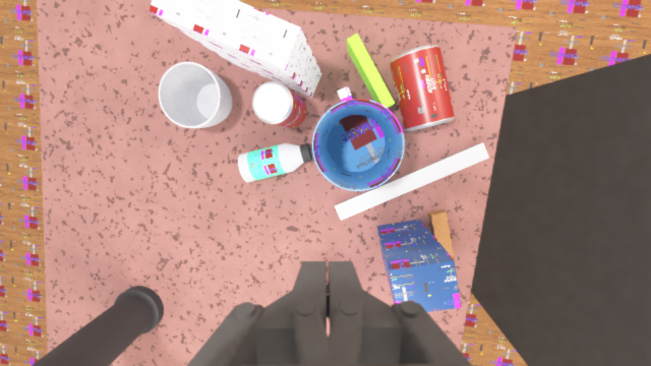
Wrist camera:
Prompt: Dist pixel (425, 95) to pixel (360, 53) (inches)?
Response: Roughly 4.3 inches

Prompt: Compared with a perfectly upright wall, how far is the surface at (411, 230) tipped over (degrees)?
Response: Roughly 0 degrees

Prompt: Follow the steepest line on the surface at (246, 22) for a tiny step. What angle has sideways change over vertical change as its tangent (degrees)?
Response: Roughly 90 degrees

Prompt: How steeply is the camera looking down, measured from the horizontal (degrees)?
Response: Roughly 81 degrees

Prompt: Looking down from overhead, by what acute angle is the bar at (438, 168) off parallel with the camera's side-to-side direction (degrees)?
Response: Roughly 25 degrees

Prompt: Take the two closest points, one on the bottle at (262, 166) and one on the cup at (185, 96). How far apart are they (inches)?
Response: Roughly 2.4 inches

